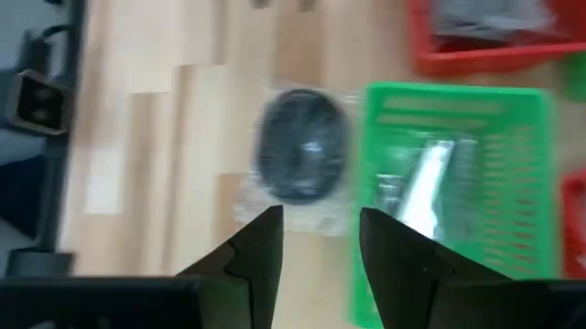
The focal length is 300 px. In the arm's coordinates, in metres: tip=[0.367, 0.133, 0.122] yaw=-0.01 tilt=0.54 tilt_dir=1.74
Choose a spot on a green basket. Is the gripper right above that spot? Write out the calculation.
Green basket: at (504, 114)
Where the gripper would land: (323, 217)
Error right in the image ≈ 0.125 m
Error up in the image ≈ 0.070 m
Image right, in the arm's axes = (cos(yaw), sin(yaw)) = (cos(-0.01), sin(-0.01)) = (1.000, -0.010)
Image up, in the arm's axes = (-sin(yaw), cos(yaw)) = (0.010, 1.000)
Move = error right * image right + error up * image up = 0.125 * (1.000, -0.010) + 0.070 * (0.010, 1.000) = (0.126, 0.069) m
Target = tip + move = (0.367, 0.133) + (0.126, 0.069) = (0.493, 0.202) m
Distance to move = sqrt(0.126^2 + 0.069^2) = 0.144 m
Lined up (within 0.02 m)? 0.144 >= 0.02, so no
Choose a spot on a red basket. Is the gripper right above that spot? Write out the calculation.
Red basket: at (446, 63)
Where the gripper would land: (323, 217)
Error right in the image ≈ 0.086 m
Error up in the image ≈ 0.106 m
Image right, in the arm's axes = (cos(yaw), sin(yaw)) = (cos(-0.01), sin(-0.01)) = (1.000, -0.010)
Image up, in the arm's axes = (-sin(yaw), cos(yaw)) = (0.010, 1.000)
Move = error right * image right + error up * image up = 0.086 * (1.000, -0.010) + 0.106 * (0.010, 1.000) = (0.087, 0.105) m
Target = tip + move = (0.367, 0.133) + (0.087, 0.105) = (0.454, 0.238) m
Distance to move = sqrt(0.087^2 + 0.105^2) = 0.136 m
Lined up (within 0.02 m)? 0.136 >= 0.02, so no
